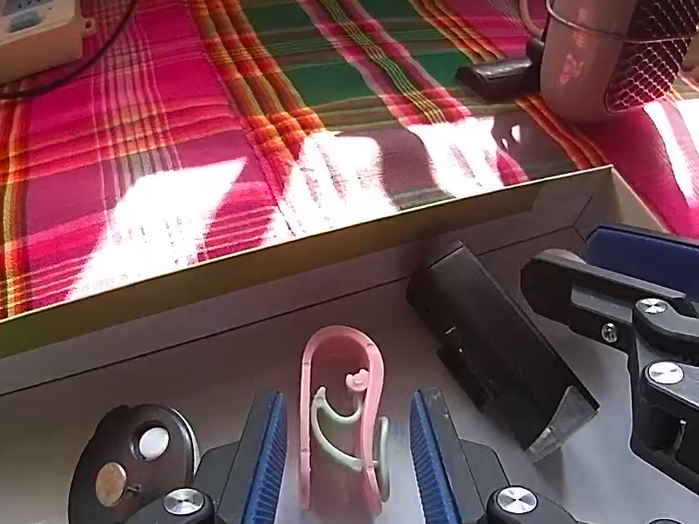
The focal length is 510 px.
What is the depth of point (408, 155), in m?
0.211
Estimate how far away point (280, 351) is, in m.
0.151
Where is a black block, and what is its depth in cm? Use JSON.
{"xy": [493, 353], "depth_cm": 13.2}
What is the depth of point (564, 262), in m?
0.133
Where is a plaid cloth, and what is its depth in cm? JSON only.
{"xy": [180, 107], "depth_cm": 21.5}
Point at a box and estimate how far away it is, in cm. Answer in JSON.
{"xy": [214, 282], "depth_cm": 13.2}
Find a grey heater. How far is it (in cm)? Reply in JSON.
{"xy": [622, 7], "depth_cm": 18.3}
